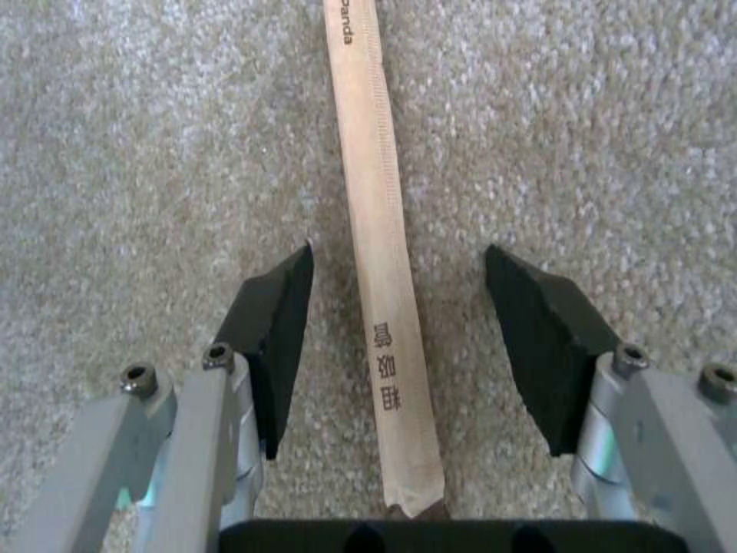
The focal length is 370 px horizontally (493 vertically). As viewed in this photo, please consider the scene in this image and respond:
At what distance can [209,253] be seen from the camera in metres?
0.144

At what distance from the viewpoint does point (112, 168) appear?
153 mm

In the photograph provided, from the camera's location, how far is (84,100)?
0.513ft

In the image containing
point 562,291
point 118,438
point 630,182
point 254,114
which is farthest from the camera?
point 254,114

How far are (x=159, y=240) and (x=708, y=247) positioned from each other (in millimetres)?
191

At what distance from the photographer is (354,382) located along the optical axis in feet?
0.448

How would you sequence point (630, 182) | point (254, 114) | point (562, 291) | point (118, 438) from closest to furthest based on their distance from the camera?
point (118, 438)
point (562, 291)
point (630, 182)
point (254, 114)

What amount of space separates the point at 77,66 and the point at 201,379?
149 mm

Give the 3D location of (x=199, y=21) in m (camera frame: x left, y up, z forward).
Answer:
(0.070, 0.078, 0.152)

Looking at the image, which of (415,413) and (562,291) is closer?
(562,291)

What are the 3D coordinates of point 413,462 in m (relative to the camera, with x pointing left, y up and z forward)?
(-0.014, -0.045, 0.120)

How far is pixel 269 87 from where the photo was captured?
14.5 cm

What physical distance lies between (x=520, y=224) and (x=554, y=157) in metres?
0.020

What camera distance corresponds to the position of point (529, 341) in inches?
3.93

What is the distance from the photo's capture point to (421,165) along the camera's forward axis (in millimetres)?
132

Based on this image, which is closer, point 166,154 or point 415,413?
point 415,413

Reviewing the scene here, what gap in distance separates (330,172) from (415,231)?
0.036 metres

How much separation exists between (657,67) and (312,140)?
0.116 m

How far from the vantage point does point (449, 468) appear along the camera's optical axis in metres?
0.131

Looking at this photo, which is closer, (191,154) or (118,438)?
(118,438)

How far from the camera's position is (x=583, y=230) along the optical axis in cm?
12.1

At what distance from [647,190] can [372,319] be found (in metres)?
0.092

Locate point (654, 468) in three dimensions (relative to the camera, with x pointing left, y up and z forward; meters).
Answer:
(-0.049, -0.025, 0.064)
